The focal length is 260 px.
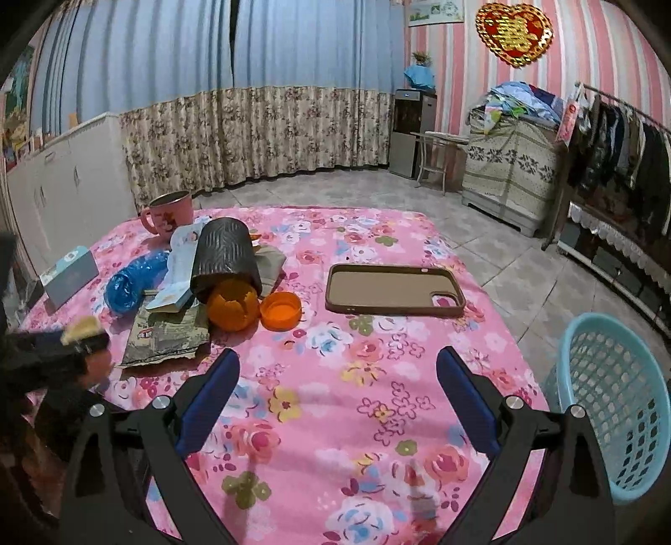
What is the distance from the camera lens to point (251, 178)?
7.781ft

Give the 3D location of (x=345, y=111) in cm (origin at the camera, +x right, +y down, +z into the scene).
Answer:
(9.0, -171.9, 233.5)

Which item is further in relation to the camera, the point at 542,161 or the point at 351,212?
the point at 542,161

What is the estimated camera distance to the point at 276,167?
2349mm

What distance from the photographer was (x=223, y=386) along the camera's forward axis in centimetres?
8.9

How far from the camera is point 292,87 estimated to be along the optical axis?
1.95 metres

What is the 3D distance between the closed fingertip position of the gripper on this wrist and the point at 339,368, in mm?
71

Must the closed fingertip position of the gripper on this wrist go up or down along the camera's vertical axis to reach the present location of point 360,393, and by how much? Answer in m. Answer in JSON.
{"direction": "down", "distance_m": 0.046}

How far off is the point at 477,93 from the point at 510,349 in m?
2.72

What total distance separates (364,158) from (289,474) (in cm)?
300.6

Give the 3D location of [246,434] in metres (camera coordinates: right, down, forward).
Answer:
(-0.060, 0.106, 0.140)

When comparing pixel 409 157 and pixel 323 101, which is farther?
pixel 409 157

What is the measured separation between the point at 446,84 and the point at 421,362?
2.98 m

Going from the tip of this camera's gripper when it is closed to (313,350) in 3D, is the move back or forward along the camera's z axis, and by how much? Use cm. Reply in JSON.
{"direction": "forward", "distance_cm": 8.1}

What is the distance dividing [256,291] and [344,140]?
2726 mm

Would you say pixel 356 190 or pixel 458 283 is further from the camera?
pixel 356 190

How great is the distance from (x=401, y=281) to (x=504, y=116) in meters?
1.97

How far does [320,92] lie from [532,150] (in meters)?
1.99

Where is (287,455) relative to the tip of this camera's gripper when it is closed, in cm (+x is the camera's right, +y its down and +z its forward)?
(-3.2, 7.6, 0.2)

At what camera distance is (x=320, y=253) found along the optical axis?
339mm

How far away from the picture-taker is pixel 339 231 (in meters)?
0.39

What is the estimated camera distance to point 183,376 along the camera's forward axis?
0.17 m

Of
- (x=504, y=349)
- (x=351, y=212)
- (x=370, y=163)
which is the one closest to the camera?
(x=504, y=349)

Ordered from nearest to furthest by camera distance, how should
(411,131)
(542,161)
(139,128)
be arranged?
(542,161)
(139,128)
(411,131)

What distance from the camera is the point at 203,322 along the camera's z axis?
214 mm

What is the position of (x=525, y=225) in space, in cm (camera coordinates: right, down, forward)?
(144.4, -38.0, 156.7)

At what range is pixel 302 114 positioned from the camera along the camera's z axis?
7.073 feet
